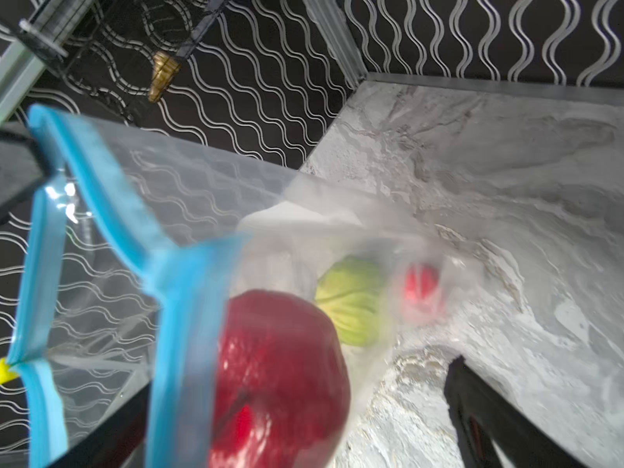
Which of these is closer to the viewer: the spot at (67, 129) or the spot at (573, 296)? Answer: the spot at (67, 129)
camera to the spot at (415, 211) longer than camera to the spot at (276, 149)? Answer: no
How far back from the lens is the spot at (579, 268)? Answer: 24.8cm
